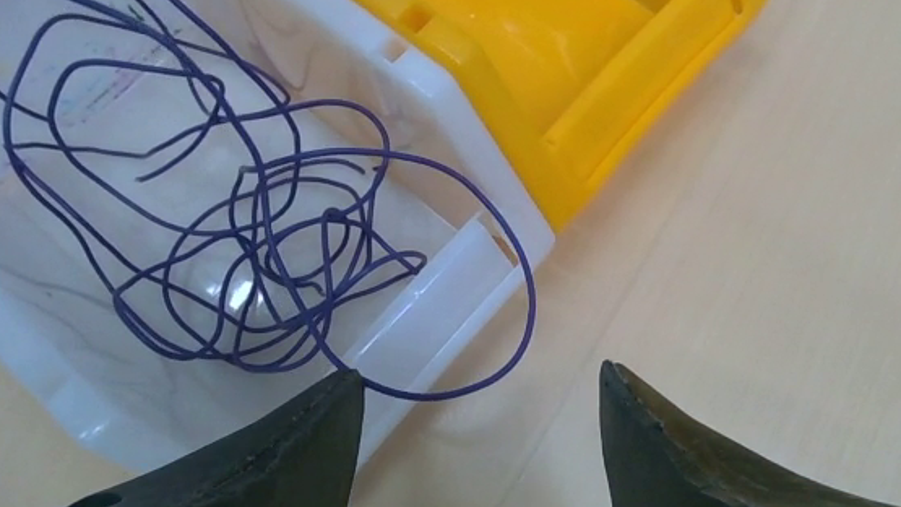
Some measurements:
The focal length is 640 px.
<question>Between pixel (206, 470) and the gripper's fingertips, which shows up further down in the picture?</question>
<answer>pixel (206, 470)</answer>
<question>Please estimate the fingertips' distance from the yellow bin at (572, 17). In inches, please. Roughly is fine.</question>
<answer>7</answer>
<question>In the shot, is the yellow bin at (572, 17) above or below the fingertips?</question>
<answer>above</answer>
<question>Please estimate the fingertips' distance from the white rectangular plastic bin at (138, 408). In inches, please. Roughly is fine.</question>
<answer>3</answer>
